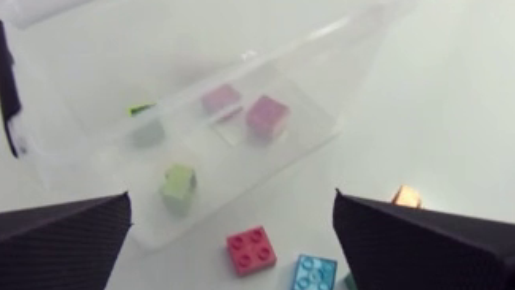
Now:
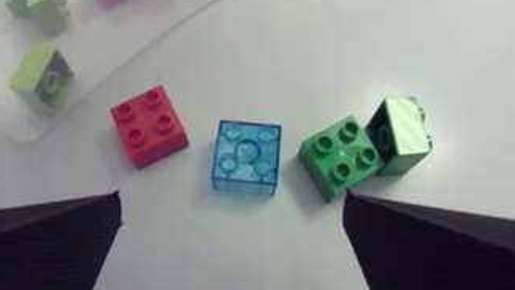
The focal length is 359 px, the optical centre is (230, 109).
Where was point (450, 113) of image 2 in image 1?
hidden
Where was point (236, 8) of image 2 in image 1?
[312, 166]
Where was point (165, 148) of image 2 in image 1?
[261, 266]
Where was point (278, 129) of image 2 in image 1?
[335, 263]
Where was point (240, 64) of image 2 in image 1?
[312, 211]
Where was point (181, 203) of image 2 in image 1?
out of view
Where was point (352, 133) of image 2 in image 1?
hidden
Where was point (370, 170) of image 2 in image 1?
out of view
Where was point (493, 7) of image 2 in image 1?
[501, 164]
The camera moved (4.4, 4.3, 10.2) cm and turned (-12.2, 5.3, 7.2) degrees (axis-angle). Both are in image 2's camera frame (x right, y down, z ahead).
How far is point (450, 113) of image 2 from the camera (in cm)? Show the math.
In image 1: hidden, so can't triangulate
Depth by eye ≈ 19.8 cm
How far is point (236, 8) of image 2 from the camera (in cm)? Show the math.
In image 1: (312, 166)
Lens distortion: small
Without the rotation = (312, 166) rotated by (12.2, -5.3, -7.2) degrees = (279, 81)
Shift in y = 81 - 8 = 73 px
Pixels from centre = 81 - 109 = -28 px
Depth = (focal length × move down - pixels from centre × move ahead) / shift = (359 × 4.3 - (-28) × 10.2) / 73 = (1543.7 - (-285.6)) / 73 = 1829.3 / 73 = 25.1 cm
